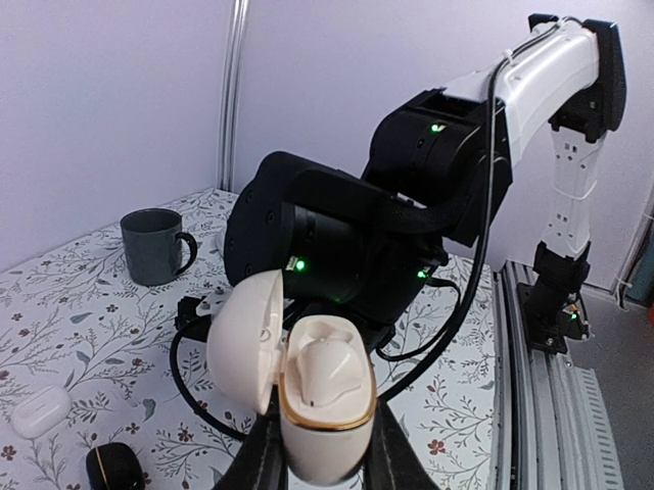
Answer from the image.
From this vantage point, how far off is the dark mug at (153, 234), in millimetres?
Approximately 414 millimetres.

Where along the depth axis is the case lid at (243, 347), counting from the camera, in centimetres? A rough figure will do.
The case lid at (243, 347) sits about 7 centimetres away.

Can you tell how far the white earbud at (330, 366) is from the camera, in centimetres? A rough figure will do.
7 centimetres, roughly.

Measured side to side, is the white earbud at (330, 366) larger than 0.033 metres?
no

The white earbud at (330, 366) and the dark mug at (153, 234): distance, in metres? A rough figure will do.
It comes to 0.41 metres.

